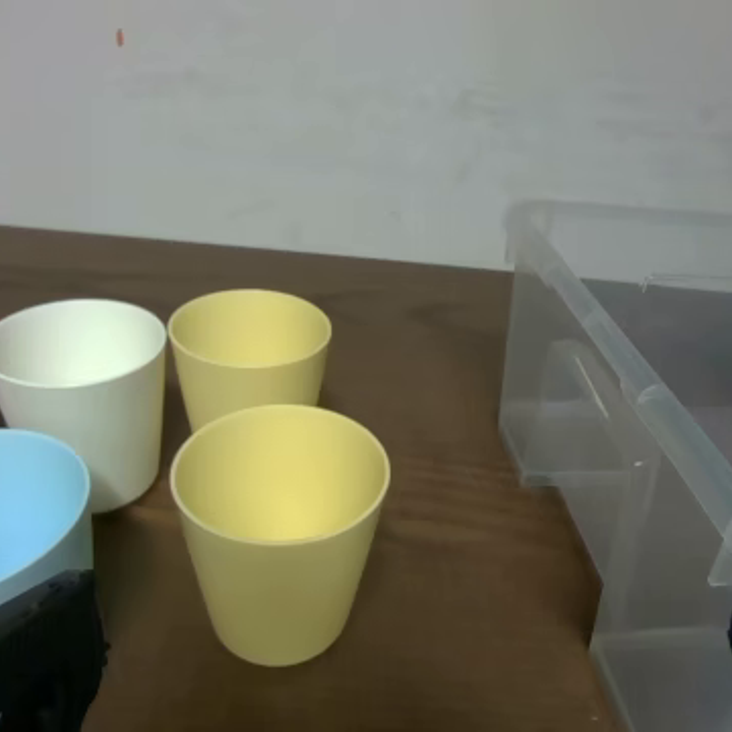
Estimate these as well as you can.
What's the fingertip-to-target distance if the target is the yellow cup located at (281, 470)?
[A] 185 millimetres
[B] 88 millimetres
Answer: A
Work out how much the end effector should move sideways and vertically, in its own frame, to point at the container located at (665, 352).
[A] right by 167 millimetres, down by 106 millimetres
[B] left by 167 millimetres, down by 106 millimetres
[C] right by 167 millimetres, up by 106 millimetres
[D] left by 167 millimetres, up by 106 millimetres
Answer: A
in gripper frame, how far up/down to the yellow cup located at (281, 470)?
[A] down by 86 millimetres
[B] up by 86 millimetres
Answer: A
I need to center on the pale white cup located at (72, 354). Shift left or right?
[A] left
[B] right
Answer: A
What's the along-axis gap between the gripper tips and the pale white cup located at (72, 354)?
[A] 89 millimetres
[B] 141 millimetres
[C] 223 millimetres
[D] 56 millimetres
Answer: C
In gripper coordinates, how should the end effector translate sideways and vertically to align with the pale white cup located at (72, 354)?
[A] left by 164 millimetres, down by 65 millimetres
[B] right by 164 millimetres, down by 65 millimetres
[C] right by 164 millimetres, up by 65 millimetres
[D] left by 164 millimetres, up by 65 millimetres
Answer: A
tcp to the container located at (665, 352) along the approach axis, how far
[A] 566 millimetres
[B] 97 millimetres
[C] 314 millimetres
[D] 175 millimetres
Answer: C
